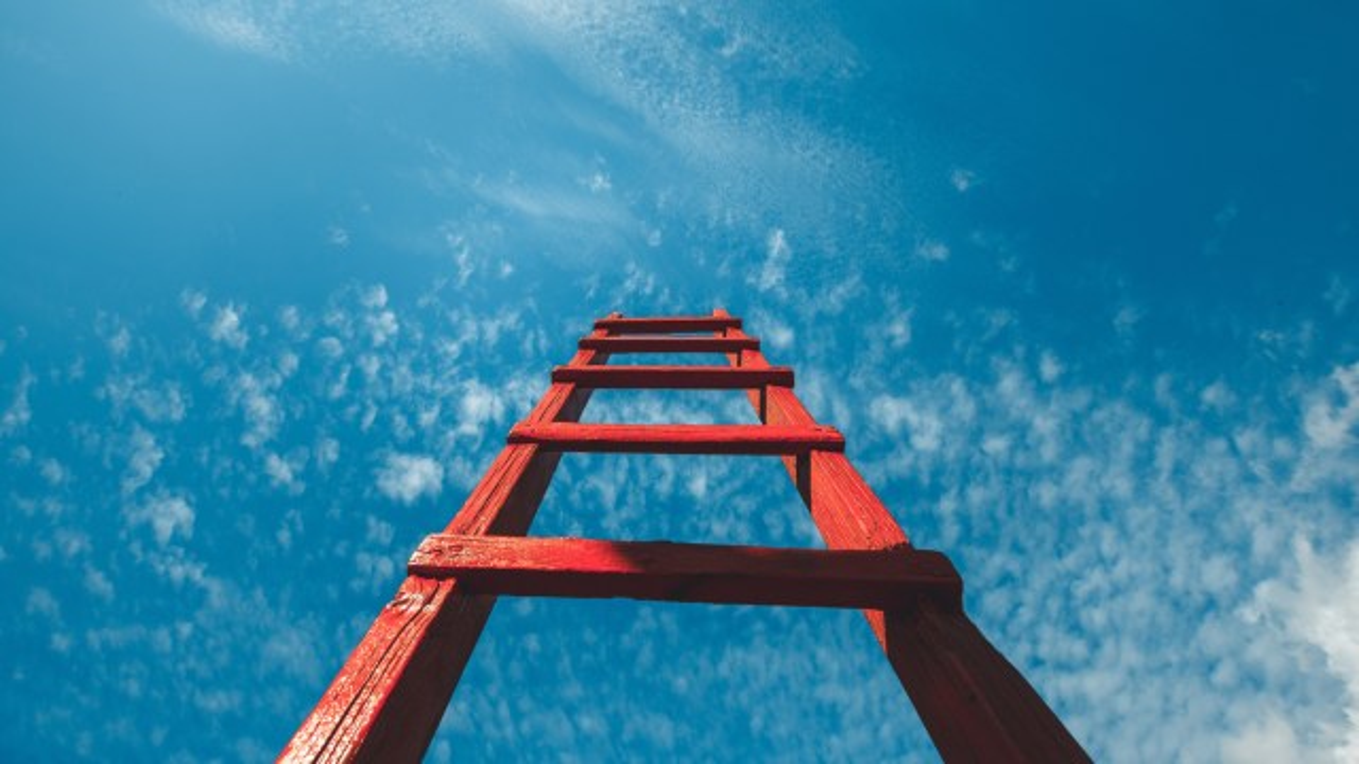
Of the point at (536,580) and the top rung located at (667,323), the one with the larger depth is the top rung located at (667,323).
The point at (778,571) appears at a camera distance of 849 mm.
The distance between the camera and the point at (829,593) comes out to 855 mm.
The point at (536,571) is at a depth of 861 mm.
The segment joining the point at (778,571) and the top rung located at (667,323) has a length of 1543 mm.
